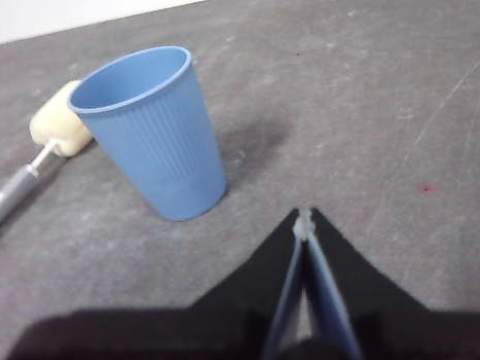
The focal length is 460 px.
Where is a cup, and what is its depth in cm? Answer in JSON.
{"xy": [140, 105], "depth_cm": 27.3}
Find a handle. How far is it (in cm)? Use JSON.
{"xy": [20, 185], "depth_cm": 39.3}
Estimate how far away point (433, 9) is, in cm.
52.5
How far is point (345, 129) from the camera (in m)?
0.38
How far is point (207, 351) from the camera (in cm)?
5.3
